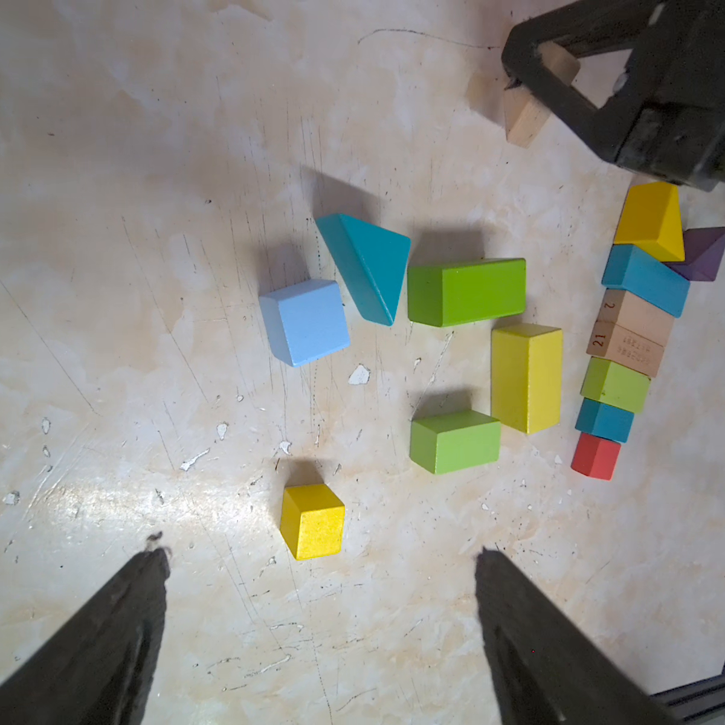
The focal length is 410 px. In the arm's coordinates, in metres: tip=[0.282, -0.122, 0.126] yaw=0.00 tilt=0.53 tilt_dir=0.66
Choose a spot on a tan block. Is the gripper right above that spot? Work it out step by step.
Tan block: pixel (629, 310)
Going straight down, the gripper lands at: (213, 422)
Gap right in the image ≈ 0.307 m
Gap up in the image ≈ 0.042 m
Image right, in the arm's axes = (cos(yaw), sin(yaw)) = (cos(0.00), sin(0.00)) = (1.000, 0.000)
Image up, in the arm's axes = (-sin(yaw), cos(yaw)) = (0.000, 1.000)
Move = gap right * image right + gap up * image up = 0.307 * (1.000, 0.000) + 0.042 * (0.000, 1.000) = (0.307, 0.042) m
Goal = tip + move = (0.282, -0.122) + (0.307, 0.042) = (0.589, -0.080) m
Distance to move = sqrt(0.307^2 + 0.042^2) = 0.310 m
Lined up (within 0.02 m)? 0.310 >= 0.02, so no
